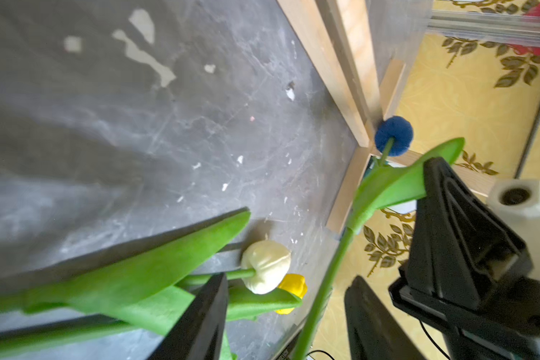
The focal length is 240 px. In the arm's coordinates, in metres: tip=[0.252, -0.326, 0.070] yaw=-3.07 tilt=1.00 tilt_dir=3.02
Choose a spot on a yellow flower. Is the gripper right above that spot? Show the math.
Yellow flower: pixel (294, 284)
Going straight down, the gripper lands at: (184, 218)
Error right in the picture ~ 0.067 m
Error up in the picture ~ -0.141 m
Picture right, in the arm's axes = (cos(yaw), sin(yaw)) = (cos(-3.07), sin(-3.07)) = (-0.997, -0.072)
Picture up, in the arm's axes = (-sin(yaw), cos(yaw)) = (0.072, -0.997)
Move = error right * picture right + error up * picture up = 0.067 * (-0.997, -0.072) + (-0.141) * (0.072, -0.997) = (-0.077, 0.136) m
Goal = tip + move = (0.252, -0.326) + (-0.077, 0.136) = (0.175, -0.190) m
Length of the move = sqrt((-0.077)**2 + 0.136**2) = 0.156 m
Lined up (within 0.02 m)? 0.156 >= 0.02, so no
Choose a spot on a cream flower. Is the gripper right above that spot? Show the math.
Cream flower: pixel (265, 255)
Going straight down, the gripper lands at: (184, 218)
Error right in the picture ~ 0.037 m
Error up in the picture ~ -0.061 m
Picture right, in the arm's axes = (cos(yaw), sin(yaw)) = (cos(-3.07), sin(-3.07)) = (-0.997, -0.072)
Picture up, in the arm's axes = (-sin(yaw), cos(yaw)) = (0.072, -0.997)
Move = error right * picture right + error up * picture up = 0.037 * (-0.997, -0.072) + (-0.061) * (0.072, -0.997) = (-0.041, 0.058) m
Goal = tip + move = (0.252, -0.326) + (-0.041, 0.058) = (0.211, -0.268) m
Length of the move = sqrt((-0.041)**2 + 0.058**2) = 0.071 m
Lined up (within 0.02 m)? 0.071 >= 0.02, so no
